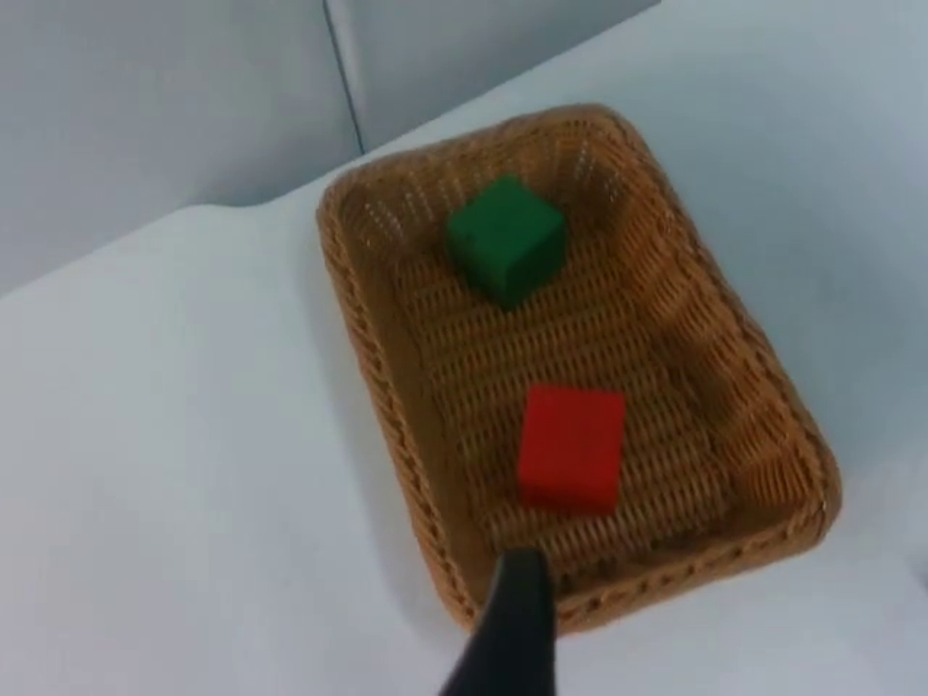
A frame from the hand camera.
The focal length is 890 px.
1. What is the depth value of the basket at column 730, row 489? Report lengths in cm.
46.9 cm.
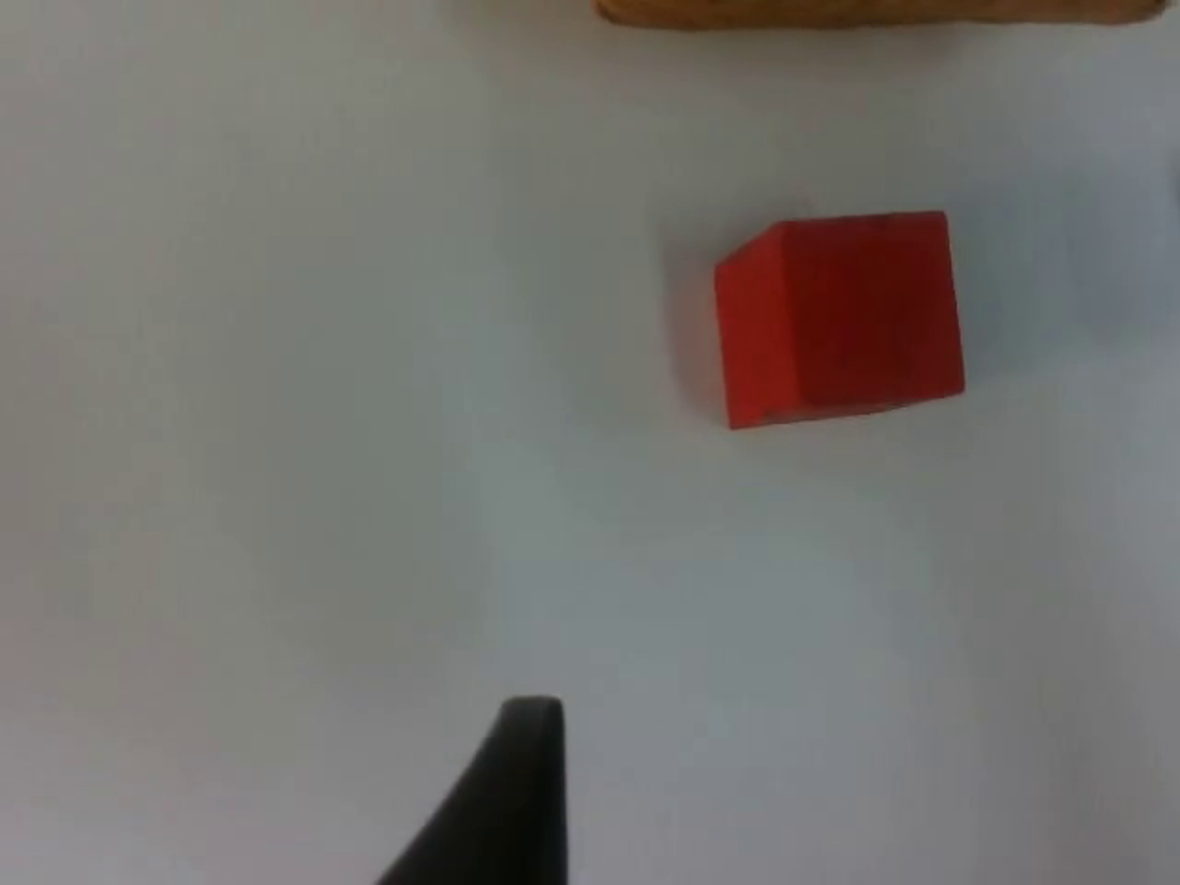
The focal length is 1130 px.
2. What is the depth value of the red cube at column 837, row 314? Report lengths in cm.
29.1 cm.
